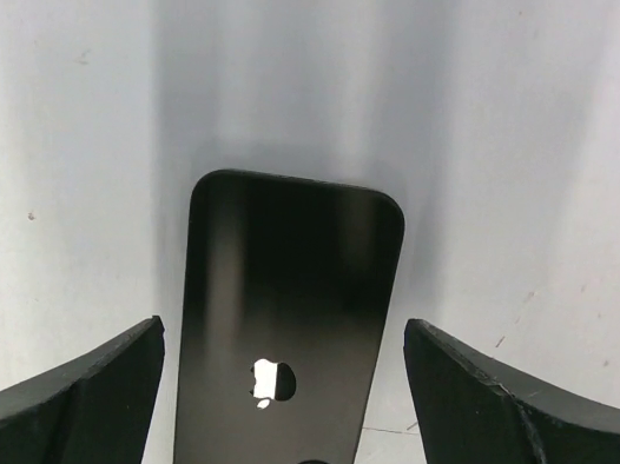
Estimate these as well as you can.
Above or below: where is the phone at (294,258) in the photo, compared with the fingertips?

In the photo, the phone at (294,258) is above the fingertips.

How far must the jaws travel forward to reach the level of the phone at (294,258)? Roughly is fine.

The phone lies ahead of the gripper tips, along the gripper axis, by 2cm.

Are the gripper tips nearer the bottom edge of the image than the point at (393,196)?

Yes.

